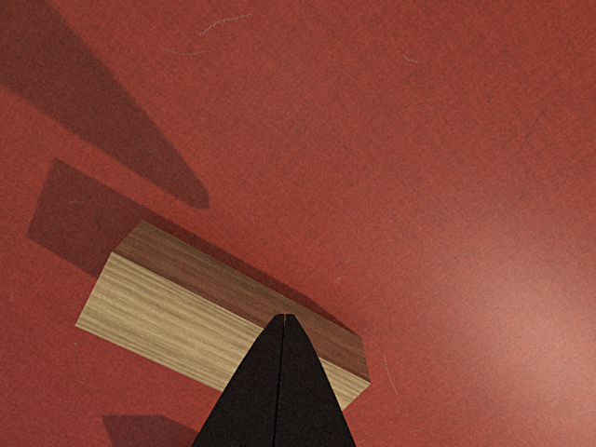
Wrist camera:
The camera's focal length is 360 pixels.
(1) which one closer to camera, the surface at 410,277 or the block @ 204,314?
Solution: the block @ 204,314
(2) which one closer to camera, the surface at 143,136 or the surface at 434,347?
Solution: the surface at 143,136
(3) If I'm looking through this camera, how far away is the surface at 445,190 (inches)?
Solution: around 6.4 inches
